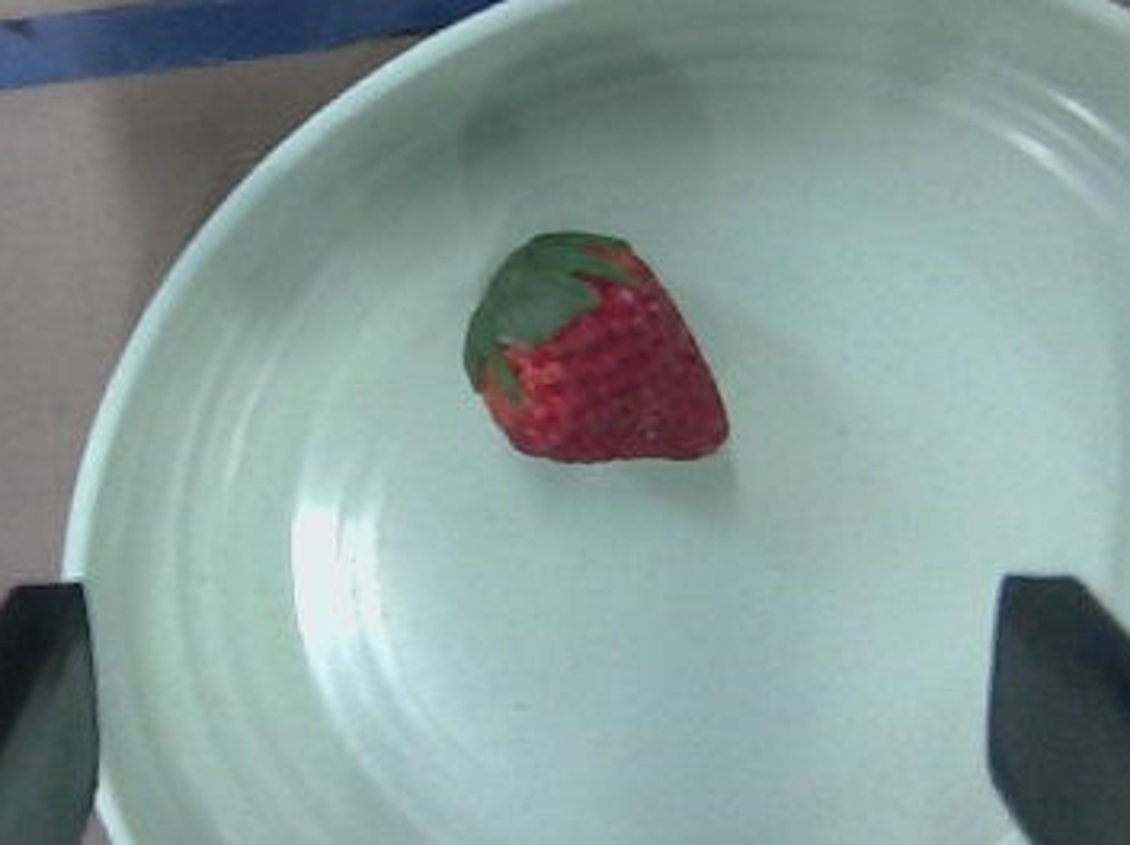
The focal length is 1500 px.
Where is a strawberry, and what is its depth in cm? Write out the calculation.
Location: (587, 369)
Edges: (525, 247), (629, 456)
Apparent size = √((629 − 525)² + (456 − 247)²) = 233 px
Physical size ≈ 3.2 cm
Distance from the camera = focal length × physical size ÷ apparent size = 1500 × 3.2 ÷ 233 = 20.6 cm
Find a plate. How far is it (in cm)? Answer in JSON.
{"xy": [488, 734], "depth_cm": 23.9}
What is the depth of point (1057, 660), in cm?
12.8
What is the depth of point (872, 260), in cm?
21.9
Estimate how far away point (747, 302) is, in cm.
22.0
